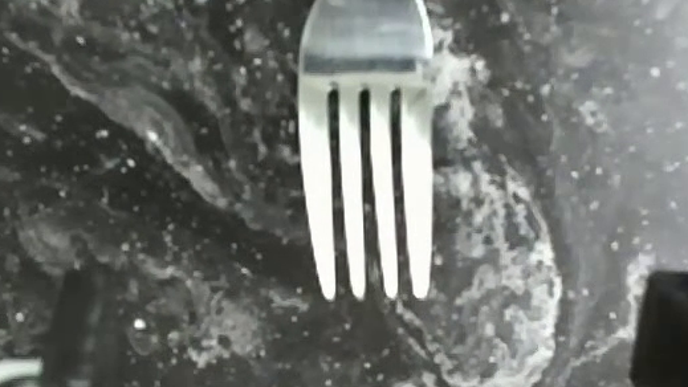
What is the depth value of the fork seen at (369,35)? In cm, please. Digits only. 19.7
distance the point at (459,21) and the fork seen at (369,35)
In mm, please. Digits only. 19
